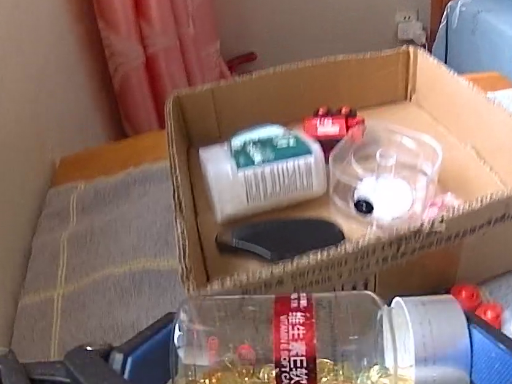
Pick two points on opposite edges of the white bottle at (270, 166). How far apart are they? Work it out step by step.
True span: about 8.4 cm
Opposite edges: (205, 185), (322, 152)
Span in pixels = sqrt((322 - 205)^2 + (185 - 152)^2) = 122 px
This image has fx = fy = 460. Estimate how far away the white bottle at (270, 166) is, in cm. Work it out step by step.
Depth = focal length * true span / span in pixels = 460 * 8.4 / 122 = 31.7 cm
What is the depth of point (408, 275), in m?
0.257
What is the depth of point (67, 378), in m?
0.082
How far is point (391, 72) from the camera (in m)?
0.455
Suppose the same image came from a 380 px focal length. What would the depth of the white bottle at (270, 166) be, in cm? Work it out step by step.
Depth = focal length * true span / span in pixels = 380 * 8.4 / 122 = 26.2 cm
